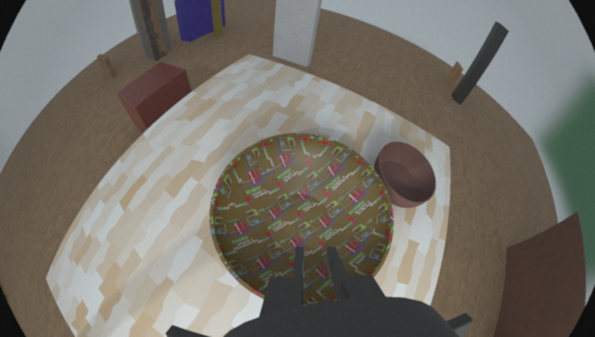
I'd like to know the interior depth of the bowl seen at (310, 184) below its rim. 2.8 inches.
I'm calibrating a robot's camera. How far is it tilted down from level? 58°.
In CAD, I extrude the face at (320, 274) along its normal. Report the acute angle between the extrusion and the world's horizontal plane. 52°.
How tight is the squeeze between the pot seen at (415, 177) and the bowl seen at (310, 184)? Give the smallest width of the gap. 1.0 inches.
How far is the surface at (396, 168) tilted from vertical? 90°.
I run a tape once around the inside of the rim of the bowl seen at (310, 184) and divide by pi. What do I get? 9.7 inches.
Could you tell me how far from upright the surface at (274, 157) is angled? 41°.
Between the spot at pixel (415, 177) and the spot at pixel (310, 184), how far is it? 9.5 inches.
